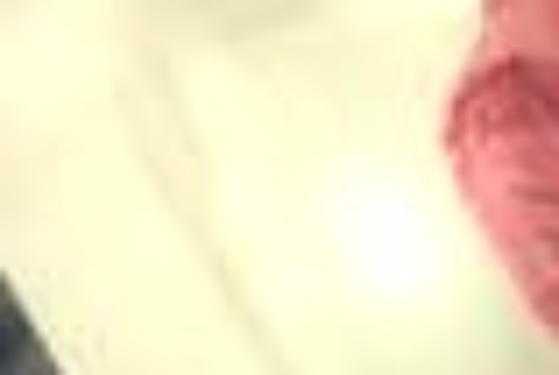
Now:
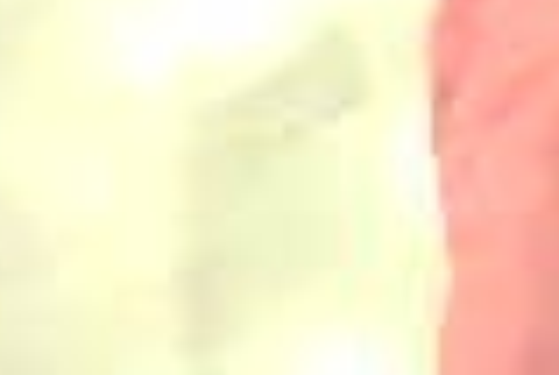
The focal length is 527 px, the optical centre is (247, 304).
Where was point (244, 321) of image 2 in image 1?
out of view
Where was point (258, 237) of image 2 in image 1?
out of view
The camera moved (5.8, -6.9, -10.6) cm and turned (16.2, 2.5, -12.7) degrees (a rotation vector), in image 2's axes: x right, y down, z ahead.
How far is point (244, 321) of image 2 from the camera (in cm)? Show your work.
In image 1: out of view, so can't triangulate
Depth ≈ 29.1 cm
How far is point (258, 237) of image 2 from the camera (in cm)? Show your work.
In image 1: out of view, so can't triangulate
Depth ≈ 28.3 cm
